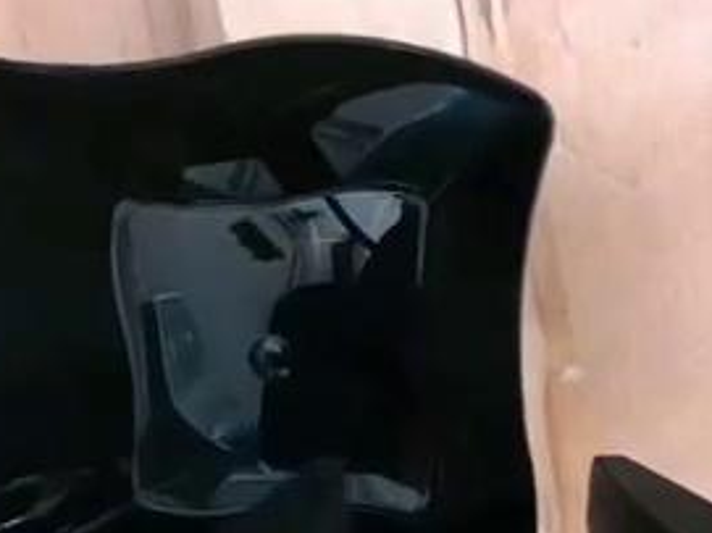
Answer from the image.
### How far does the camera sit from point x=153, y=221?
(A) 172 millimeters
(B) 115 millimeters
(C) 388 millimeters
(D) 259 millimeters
B

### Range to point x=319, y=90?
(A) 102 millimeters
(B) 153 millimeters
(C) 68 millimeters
A

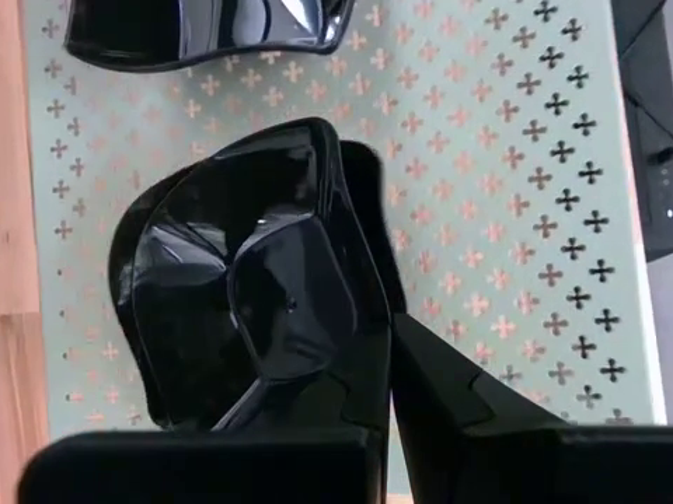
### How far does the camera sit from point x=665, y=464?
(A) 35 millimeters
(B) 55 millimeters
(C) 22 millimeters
A

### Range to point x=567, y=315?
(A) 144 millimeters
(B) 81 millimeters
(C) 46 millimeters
A

